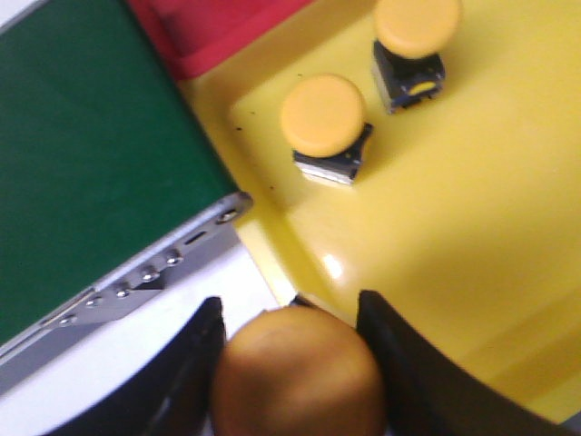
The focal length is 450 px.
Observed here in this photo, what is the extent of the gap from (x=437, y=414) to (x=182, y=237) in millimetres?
157

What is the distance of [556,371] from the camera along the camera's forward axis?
8.41 inches

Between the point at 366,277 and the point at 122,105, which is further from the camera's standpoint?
the point at 366,277

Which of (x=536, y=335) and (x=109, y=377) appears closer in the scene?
(x=536, y=335)

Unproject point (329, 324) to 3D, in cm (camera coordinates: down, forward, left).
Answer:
(2.5, 9.4, -0.9)

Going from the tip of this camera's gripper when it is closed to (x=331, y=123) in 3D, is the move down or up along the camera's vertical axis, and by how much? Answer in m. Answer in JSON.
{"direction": "up", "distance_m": 0.068}

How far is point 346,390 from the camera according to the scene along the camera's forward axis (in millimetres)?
86

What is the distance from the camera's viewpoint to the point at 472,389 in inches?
2.84

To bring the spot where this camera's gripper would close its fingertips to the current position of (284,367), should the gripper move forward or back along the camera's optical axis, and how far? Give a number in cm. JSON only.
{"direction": "back", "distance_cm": 2.8}

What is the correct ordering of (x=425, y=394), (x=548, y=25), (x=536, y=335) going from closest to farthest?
(x=425, y=394)
(x=536, y=335)
(x=548, y=25)

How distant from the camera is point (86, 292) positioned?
20.9 cm

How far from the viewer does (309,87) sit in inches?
7.76

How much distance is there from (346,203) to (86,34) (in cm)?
16.6

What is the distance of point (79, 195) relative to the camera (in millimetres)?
217

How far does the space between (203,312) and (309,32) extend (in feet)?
0.691

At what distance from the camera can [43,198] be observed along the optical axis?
0.221 meters

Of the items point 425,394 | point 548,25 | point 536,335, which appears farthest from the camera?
point 548,25

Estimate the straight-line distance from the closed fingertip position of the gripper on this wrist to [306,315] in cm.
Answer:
2.3

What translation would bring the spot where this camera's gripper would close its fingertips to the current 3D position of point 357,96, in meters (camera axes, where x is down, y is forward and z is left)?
(-0.080, 0.077, -0.027)

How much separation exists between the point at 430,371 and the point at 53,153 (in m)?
0.210

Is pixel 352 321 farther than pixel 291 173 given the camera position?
No

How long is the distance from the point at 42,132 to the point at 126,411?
7.85 inches

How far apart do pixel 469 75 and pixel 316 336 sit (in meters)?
0.225

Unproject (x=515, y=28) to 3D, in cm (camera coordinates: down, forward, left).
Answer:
(-10.5, 26.4, -13.3)

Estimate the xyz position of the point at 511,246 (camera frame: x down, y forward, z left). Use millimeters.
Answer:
(21, 243, -121)

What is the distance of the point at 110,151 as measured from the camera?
218 millimetres

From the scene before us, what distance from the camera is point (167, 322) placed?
268 mm
